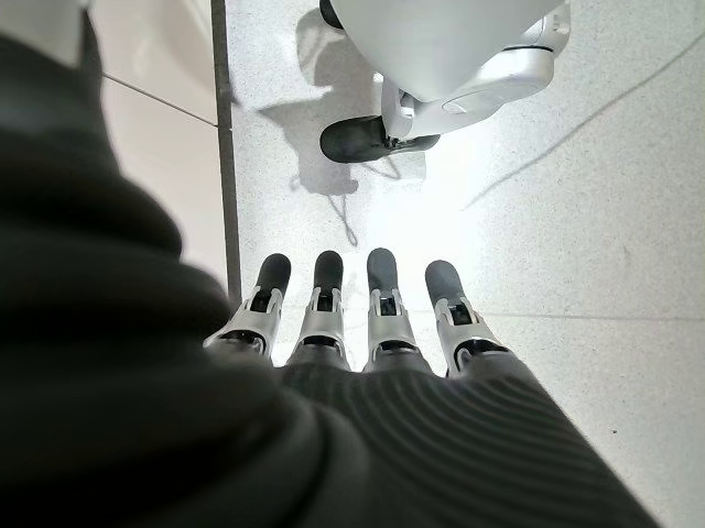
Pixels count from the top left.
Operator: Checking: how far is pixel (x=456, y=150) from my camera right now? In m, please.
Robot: Roughly 0.507 m.
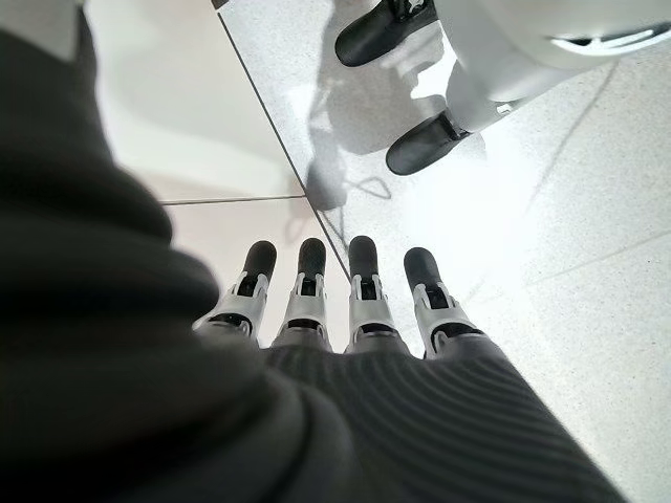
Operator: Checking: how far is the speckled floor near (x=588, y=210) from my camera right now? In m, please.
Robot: Roughly 0.473 m.
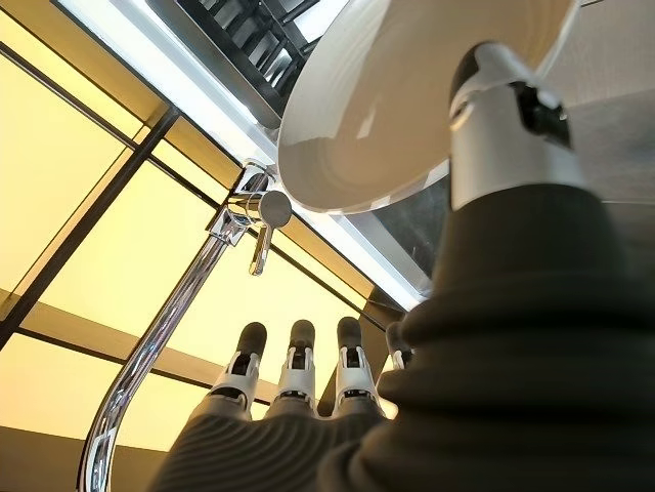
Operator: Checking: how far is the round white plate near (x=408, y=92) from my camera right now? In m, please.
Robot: Roughly 0.216 m.
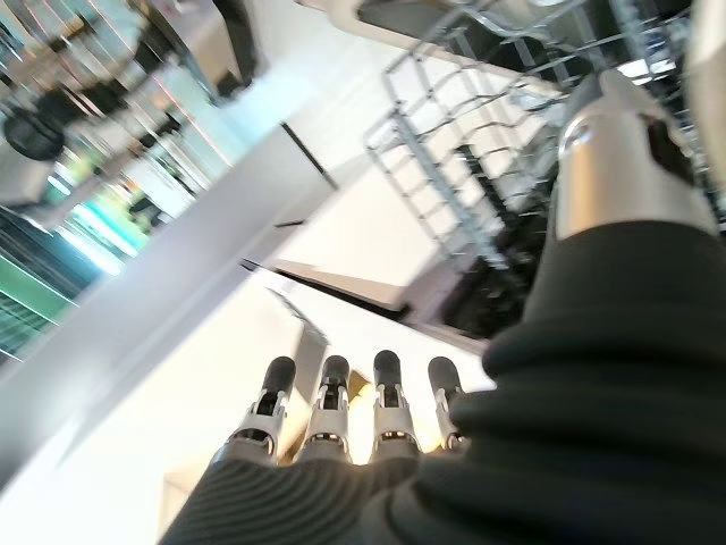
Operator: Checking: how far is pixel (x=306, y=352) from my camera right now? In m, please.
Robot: Roughly 1.237 m.
